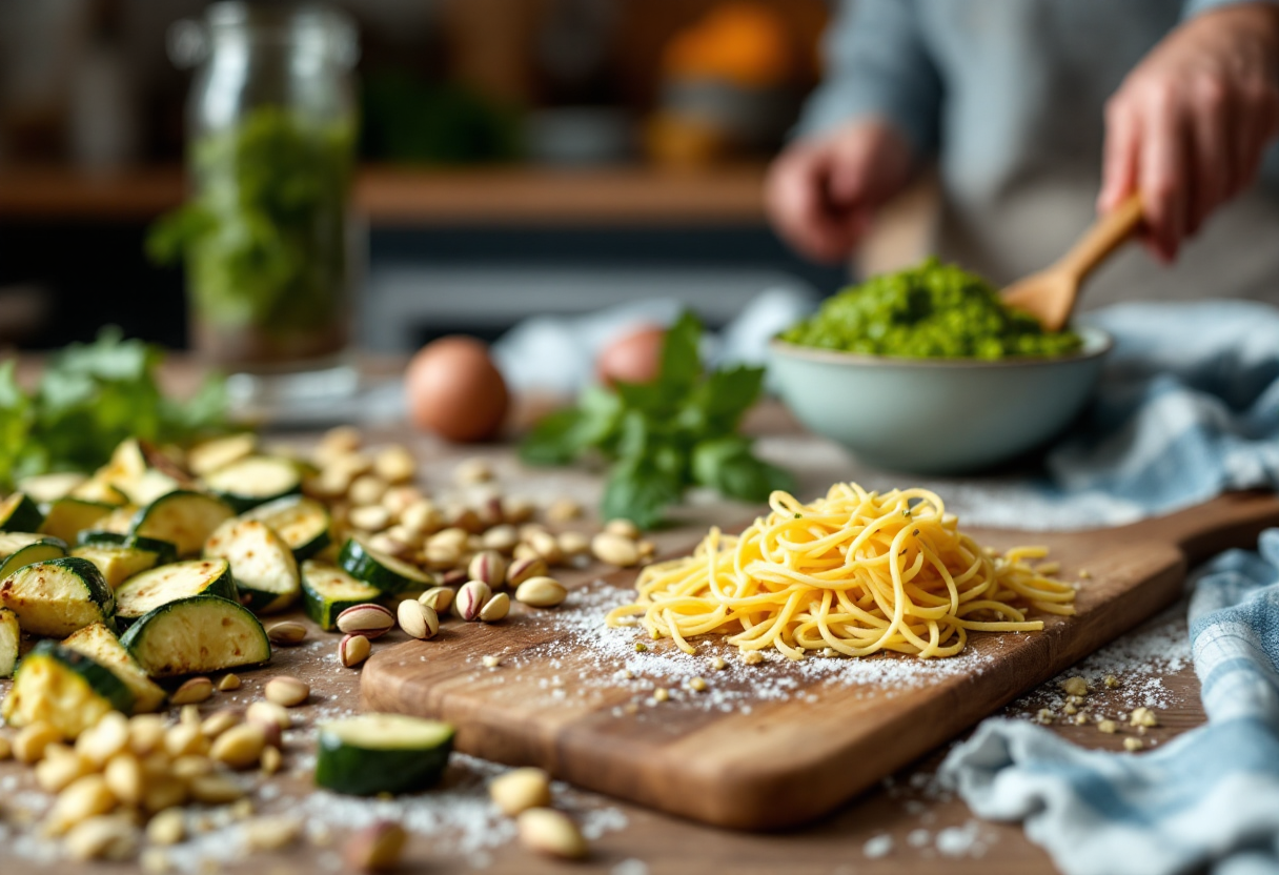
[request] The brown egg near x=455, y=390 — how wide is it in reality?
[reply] 4.9 cm.
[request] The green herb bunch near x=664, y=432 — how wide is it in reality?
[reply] 9.8 cm.
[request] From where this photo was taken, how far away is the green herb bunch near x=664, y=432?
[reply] 84.1 cm.
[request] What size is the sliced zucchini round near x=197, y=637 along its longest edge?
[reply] 4.9 cm.
